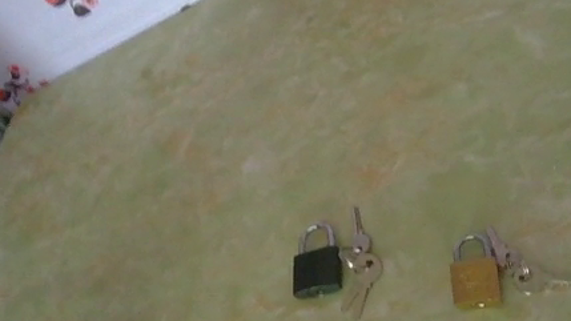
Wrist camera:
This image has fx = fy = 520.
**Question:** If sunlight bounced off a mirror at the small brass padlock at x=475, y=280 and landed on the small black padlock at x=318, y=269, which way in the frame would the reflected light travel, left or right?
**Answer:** Left.

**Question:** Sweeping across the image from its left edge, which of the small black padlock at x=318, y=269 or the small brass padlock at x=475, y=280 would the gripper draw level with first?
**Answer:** The small black padlock.

